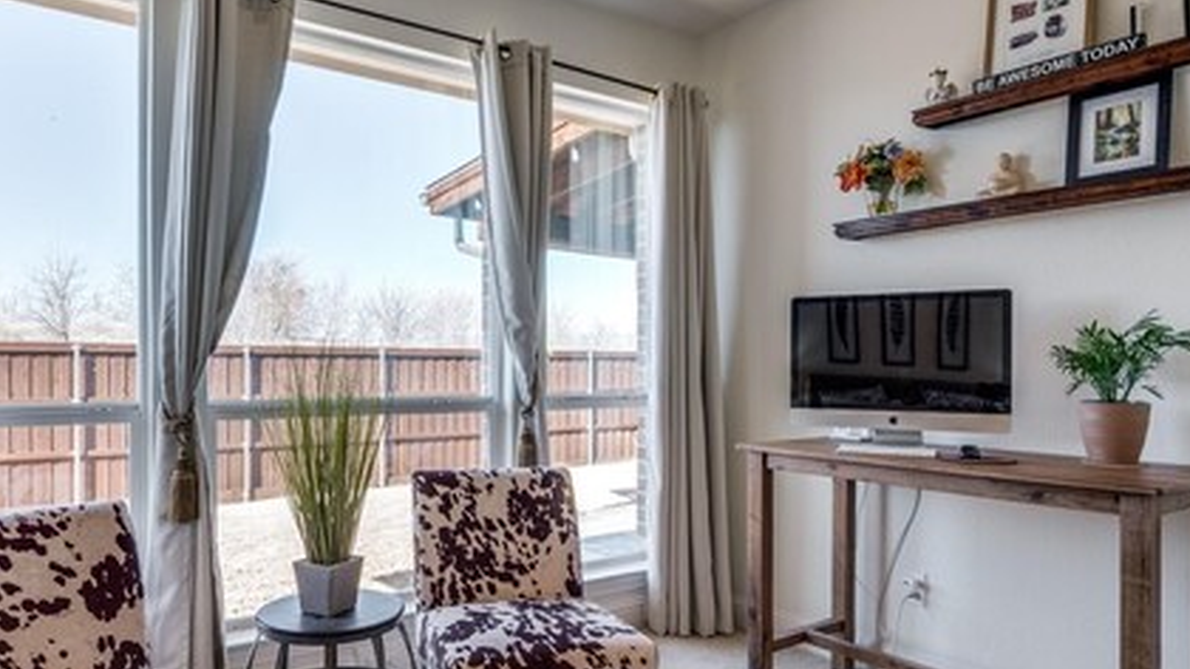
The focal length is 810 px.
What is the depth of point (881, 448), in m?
2.530
